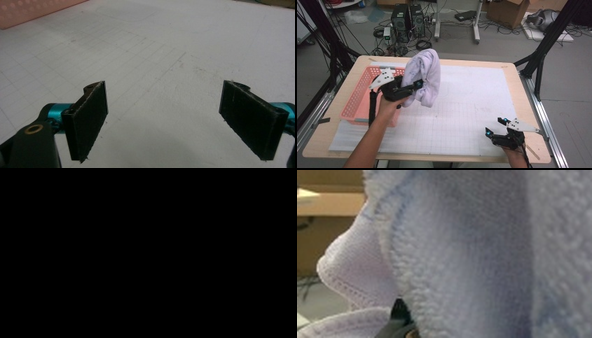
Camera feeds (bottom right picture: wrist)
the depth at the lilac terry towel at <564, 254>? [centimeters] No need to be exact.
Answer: 5 cm
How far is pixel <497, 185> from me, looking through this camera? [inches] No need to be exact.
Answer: 3 in
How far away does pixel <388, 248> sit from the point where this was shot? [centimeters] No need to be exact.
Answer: 8 cm
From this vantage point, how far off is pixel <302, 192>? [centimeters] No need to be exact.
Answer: 162 cm
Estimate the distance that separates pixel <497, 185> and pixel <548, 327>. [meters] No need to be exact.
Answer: 0.03 m
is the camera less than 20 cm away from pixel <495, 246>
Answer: Yes
